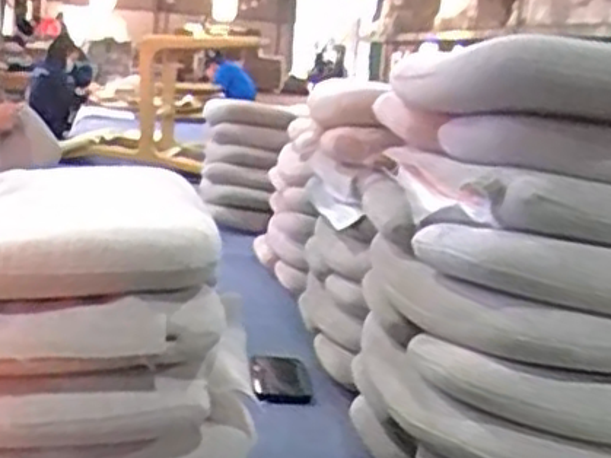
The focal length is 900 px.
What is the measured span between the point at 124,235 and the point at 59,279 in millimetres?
53

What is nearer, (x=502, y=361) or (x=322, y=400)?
(x=502, y=361)

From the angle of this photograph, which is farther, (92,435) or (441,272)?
(441,272)

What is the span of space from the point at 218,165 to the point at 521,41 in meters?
1.932

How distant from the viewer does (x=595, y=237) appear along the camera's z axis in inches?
29.60

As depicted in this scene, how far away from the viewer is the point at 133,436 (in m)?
0.630

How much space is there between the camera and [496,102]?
0.813 metres

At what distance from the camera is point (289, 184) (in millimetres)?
1804

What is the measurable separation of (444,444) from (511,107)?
12.02 inches

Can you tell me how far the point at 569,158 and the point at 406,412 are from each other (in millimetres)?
286

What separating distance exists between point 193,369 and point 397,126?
532mm

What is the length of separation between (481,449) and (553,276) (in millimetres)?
162

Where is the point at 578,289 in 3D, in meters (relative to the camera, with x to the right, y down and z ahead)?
(0.221, 0.049, 0.740)

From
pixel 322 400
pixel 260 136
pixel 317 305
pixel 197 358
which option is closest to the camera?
pixel 197 358

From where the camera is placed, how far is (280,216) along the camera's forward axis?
1852mm

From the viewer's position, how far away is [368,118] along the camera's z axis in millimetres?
1176

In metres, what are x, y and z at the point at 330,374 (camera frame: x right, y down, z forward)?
(0.036, 0.214, 1.335)

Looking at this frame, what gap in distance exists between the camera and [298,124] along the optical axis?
2.012m

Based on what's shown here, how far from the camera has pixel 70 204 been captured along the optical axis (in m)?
0.893

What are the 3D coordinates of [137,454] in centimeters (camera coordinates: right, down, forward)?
(-12.0, 16.2, 64.4)

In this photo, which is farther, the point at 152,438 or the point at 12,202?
the point at 12,202

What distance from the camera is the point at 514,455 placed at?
75.8cm

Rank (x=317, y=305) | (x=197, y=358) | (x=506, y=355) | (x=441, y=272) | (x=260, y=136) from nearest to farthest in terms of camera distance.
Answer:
(x=197, y=358), (x=506, y=355), (x=441, y=272), (x=317, y=305), (x=260, y=136)
